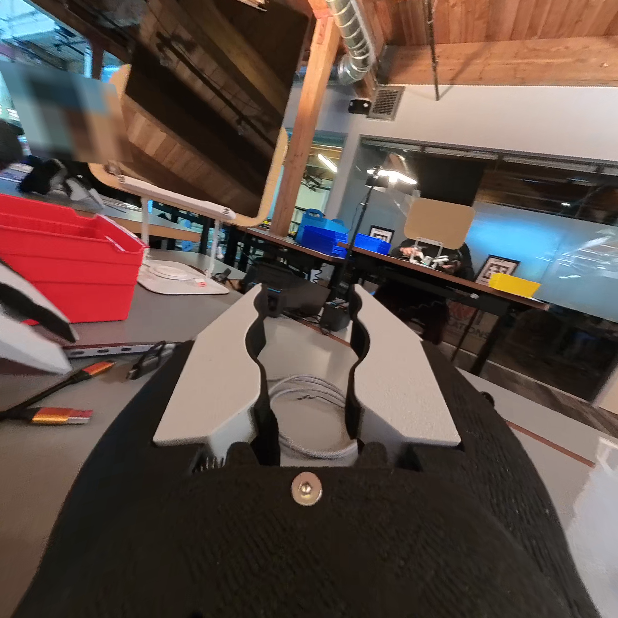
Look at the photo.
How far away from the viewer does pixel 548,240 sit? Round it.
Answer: 296 cm, roughly.
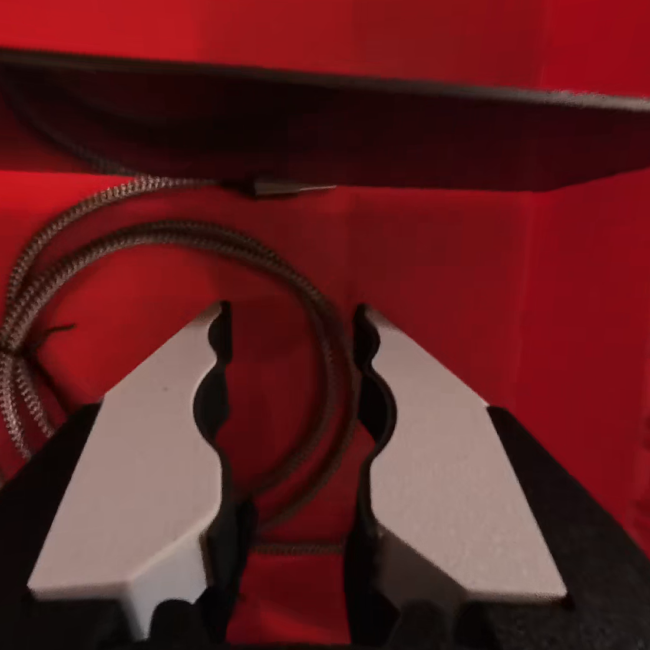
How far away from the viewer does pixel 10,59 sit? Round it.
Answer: 6 cm, roughly.
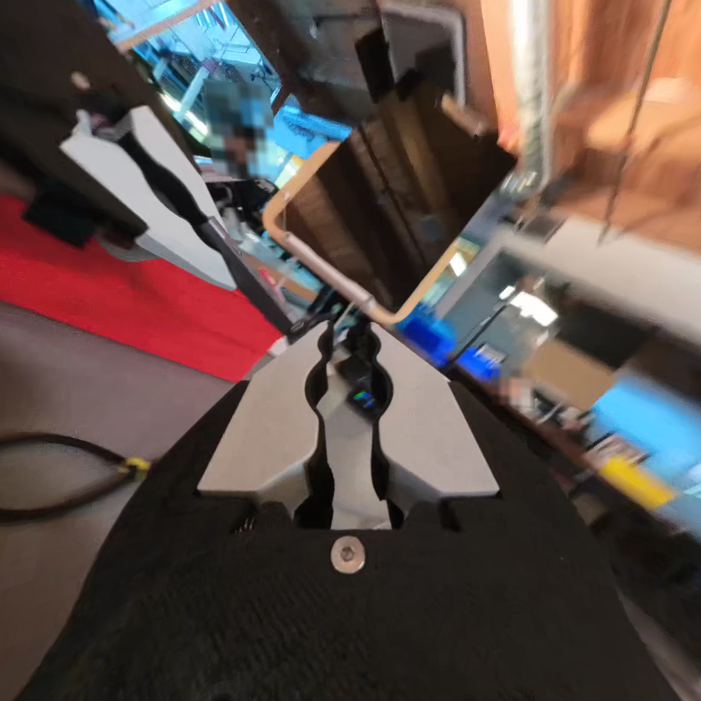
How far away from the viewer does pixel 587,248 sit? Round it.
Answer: 338 cm, roughly.
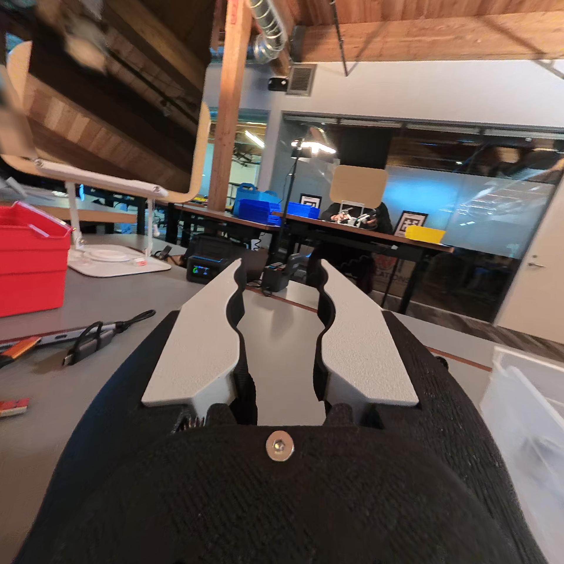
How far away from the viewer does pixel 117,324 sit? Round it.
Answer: 27 cm, roughly.
